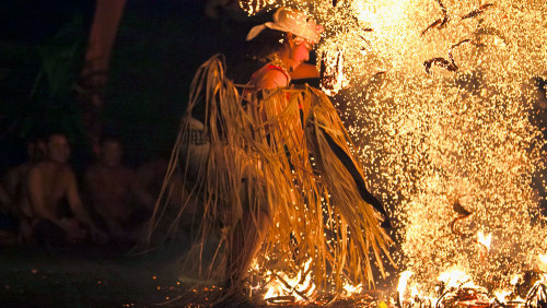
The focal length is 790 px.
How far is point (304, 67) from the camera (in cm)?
396.7
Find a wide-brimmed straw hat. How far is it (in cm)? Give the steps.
Position in the image: (290, 24)
Opposite edges: (254, 26), (316, 25)
Apparent size = √((316 − 254)² + (26 − 25)²) = 62 px
Physical size ≈ 30.0 cm
Depth = focal length × physical size / apparent size = 790 × 30.0 / 62 = 382.3 cm
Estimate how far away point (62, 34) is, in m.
3.504
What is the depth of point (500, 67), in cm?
450.8
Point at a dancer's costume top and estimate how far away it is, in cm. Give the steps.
Position in the image: (278, 178)
Opposite edges: (190, 99), (381, 270)
Apparent size = √((381 − 190)² + (270 − 99)²) = 256 px
Physical size ≈ 118.1 cm
Depth = focal length × physical size / apparent size = 790 × 118.1 / 256 = 364.4 cm
